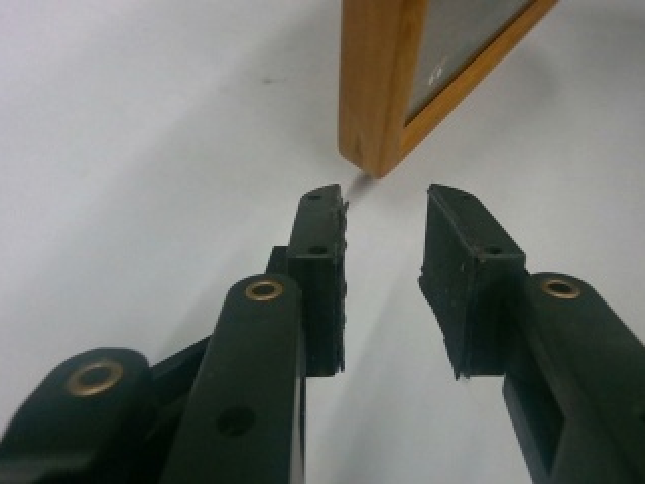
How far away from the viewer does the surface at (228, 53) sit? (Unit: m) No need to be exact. 0.21 metres
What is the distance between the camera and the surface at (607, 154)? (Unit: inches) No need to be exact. 9 inches
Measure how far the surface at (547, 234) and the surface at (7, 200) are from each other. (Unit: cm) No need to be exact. 21 centimetres
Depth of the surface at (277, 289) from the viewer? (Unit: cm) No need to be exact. 8 centimetres
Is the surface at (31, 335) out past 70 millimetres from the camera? Yes
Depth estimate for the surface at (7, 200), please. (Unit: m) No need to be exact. 0.16 metres
